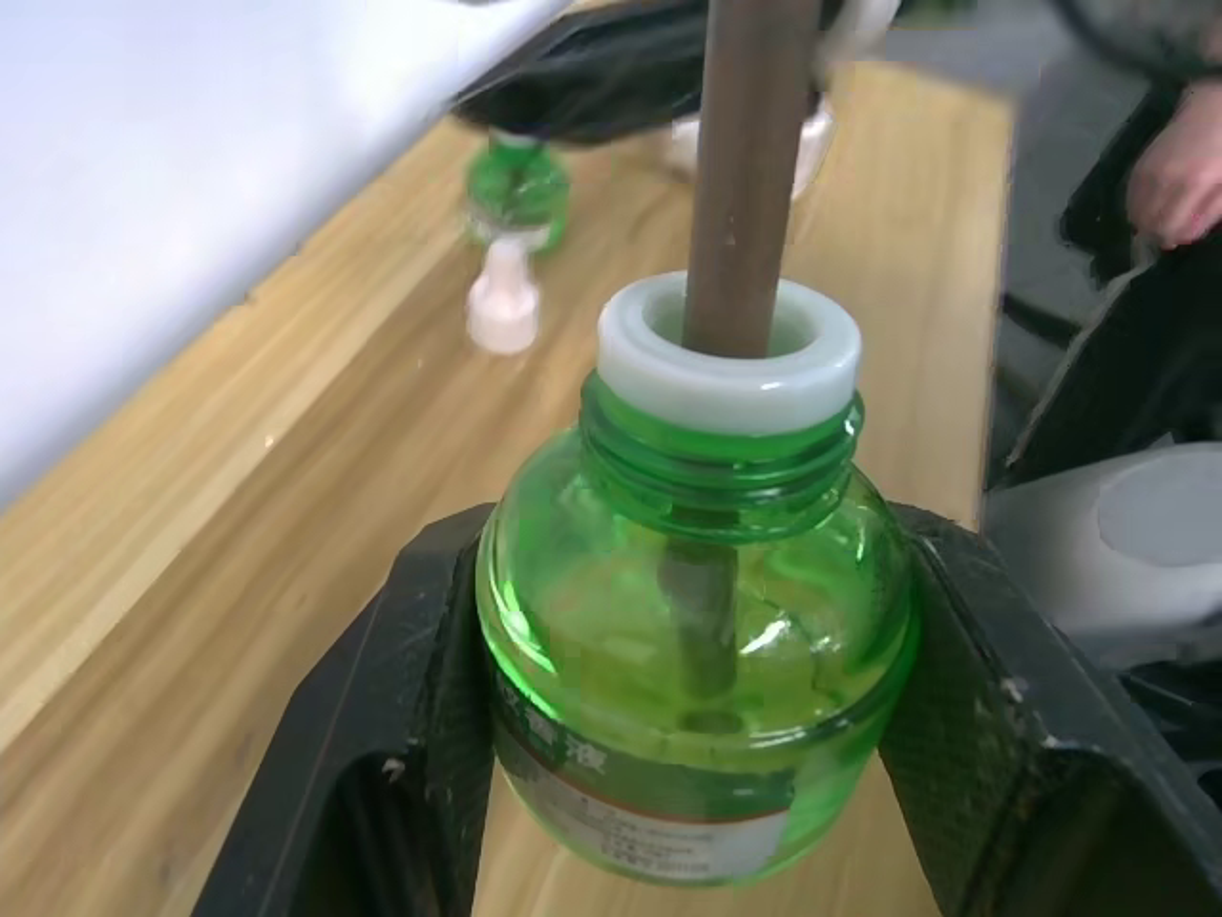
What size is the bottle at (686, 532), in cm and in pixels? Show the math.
True size: about 5.9 cm
Edge pixels: (654, 277), (732, 881)
Size in the image = sqrt((732 - 654)^2 + (881 - 277)^2) = 609 px
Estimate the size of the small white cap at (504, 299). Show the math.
True size: about 4.4 cm
Edge pixels: (504, 239), (504, 354)
Size in the image = 354 - 239 = 115 px
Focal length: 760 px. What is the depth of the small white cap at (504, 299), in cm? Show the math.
Distance = focal length * true size / size in the image = 760 * 4.4 / 115 = 29.1 cm
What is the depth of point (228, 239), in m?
0.285
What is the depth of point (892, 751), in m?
0.080
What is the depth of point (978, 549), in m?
0.077
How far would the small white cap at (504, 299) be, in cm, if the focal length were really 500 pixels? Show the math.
Distance = focal length * true size / size in the image = 500 * 4.4 / 115 = 19.1 cm
